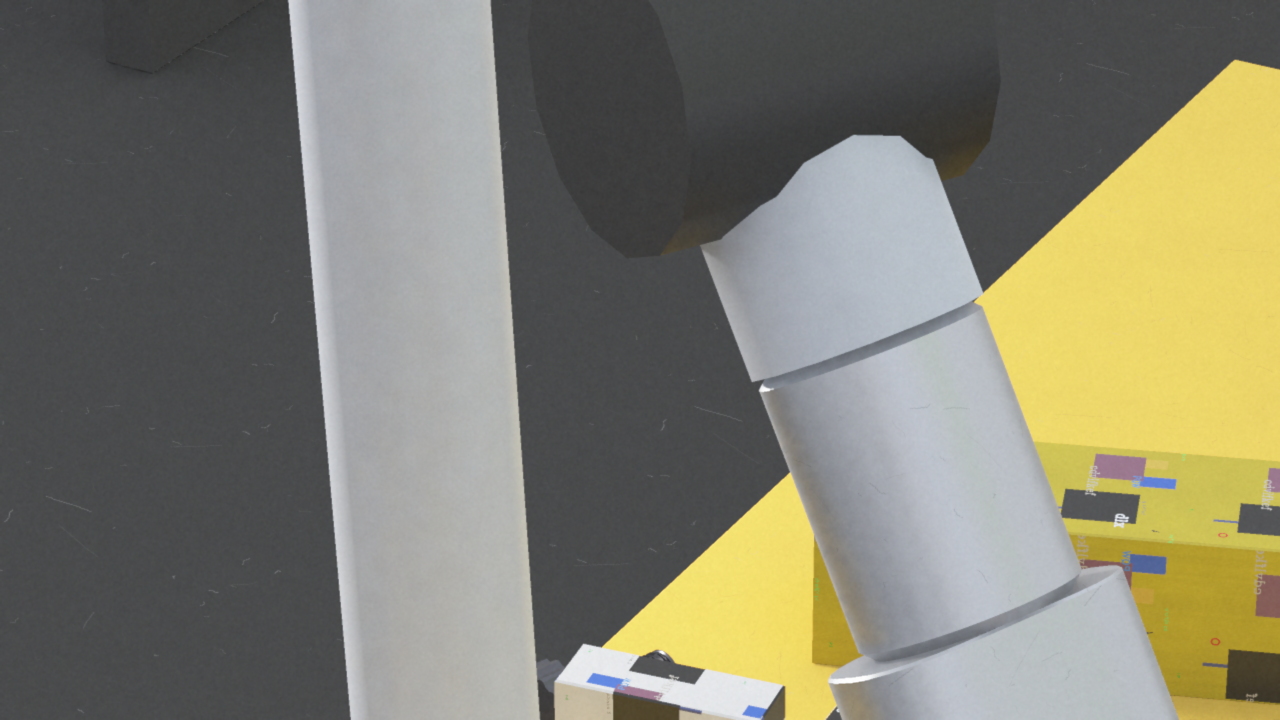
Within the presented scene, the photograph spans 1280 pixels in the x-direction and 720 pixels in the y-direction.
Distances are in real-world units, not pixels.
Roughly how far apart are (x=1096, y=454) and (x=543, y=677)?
10.23 inches

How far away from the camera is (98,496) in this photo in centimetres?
359.7

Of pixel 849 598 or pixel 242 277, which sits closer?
pixel 849 598

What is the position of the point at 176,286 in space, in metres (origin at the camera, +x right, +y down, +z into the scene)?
(-0.378, -0.060, 3.894)

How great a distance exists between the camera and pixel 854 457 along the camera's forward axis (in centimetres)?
110.9

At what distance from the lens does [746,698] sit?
5.852 feet

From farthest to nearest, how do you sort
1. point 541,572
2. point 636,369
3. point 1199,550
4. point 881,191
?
point 636,369 > point 541,572 > point 1199,550 > point 881,191

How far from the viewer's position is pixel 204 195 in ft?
13.250

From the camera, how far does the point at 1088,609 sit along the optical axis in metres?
1.119

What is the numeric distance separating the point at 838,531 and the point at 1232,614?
0.813m

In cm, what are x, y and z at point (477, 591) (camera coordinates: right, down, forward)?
(-4.9, 7.0, 144.2)

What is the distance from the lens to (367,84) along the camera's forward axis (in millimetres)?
1374

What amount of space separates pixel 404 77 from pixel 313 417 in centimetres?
234.0

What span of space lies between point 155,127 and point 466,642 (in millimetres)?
2747

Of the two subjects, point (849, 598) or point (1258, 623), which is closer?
point (849, 598)

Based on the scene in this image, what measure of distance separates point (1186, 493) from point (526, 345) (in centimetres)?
190.2

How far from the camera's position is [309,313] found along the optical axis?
12.638ft

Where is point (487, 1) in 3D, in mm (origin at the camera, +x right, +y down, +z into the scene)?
(-44, -104, 1387)

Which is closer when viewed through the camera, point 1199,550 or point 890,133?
point 890,133

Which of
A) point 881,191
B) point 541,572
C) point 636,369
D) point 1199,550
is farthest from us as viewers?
point 636,369

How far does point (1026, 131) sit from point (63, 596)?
1074mm

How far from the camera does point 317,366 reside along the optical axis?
3.774 metres

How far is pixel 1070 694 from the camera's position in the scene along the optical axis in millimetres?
1115
